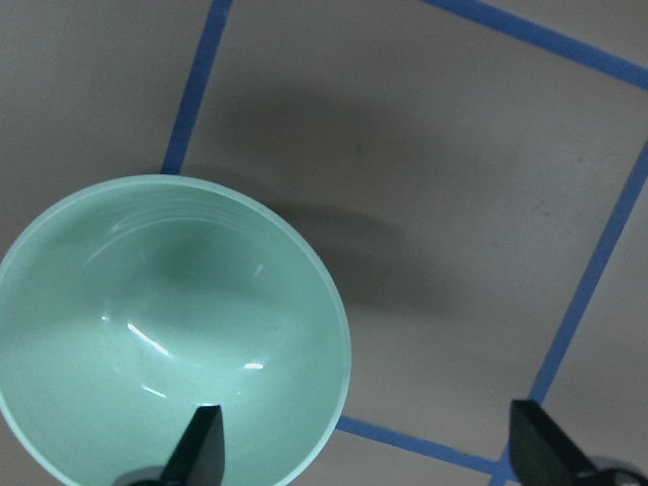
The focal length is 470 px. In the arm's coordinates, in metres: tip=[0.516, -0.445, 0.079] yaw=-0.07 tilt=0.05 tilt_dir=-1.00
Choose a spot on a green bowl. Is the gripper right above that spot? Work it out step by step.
Green bowl: pixel (160, 296)
Going straight down, the gripper lands at: (346, 330)
Gap right in the picture ≈ -0.093 m
Gap up in the picture ≈ 0.022 m
Picture right, in the arm's axes = (cos(yaw), sin(yaw)) = (cos(-0.07), sin(-0.07)) = (0.998, -0.070)
Picture up, in the arm's axes = (-sin(yaw), cos(yaw)) = (0.070, 0.998)
Move = gap right * picture right + gap up * picture up = -0.093 * (0.998, -0.070) + 0.022 * (0.070, 0.998) = (-0.091, 0.028) m
New position = tip + move = (0.516, -0.445) + (-0.091, 0.028) = (0.425, -0.417) m
Length of the move = sqrt((-0.091)^2 + 0.028^2) = 0.095 m
Lined up (within 0.02 m)? 0.095 >= 0.02, so no
